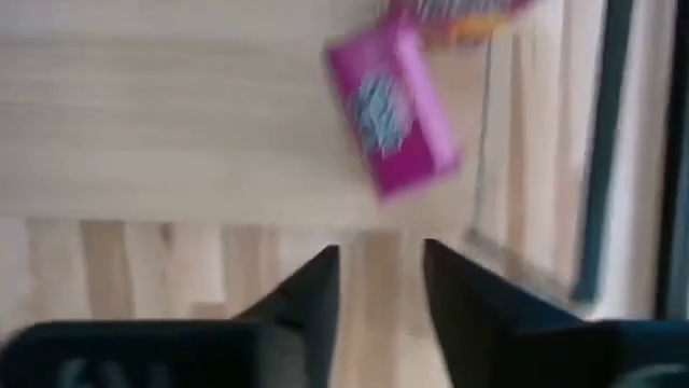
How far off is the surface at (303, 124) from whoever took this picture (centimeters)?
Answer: 27.2 cm from the camera.
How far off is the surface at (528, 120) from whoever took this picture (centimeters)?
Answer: 31.6 cm from the camera.
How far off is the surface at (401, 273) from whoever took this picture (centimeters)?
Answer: 33.2 cm from the camera.
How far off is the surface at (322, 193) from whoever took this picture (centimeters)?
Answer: 27.8 cm from the camera.
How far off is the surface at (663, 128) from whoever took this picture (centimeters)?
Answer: 31.6 cm from the camera.
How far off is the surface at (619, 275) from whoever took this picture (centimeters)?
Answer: 33.0 cm from the camera.
